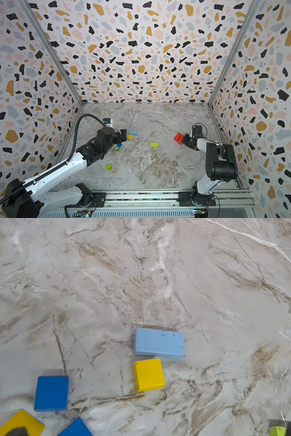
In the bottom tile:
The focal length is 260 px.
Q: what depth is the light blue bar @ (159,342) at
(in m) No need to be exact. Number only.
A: 0.32
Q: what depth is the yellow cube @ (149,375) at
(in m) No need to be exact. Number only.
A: 0.29
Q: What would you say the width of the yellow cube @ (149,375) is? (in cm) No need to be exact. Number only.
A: 3
